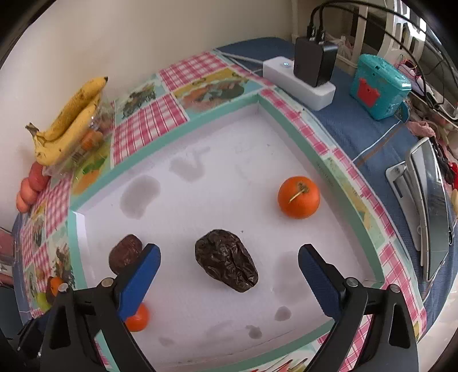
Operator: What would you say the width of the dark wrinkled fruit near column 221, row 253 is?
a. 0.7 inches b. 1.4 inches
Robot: b
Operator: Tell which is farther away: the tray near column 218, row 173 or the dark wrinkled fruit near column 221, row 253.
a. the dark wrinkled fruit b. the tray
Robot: b
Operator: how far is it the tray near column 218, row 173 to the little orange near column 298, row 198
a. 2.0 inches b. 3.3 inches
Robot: b
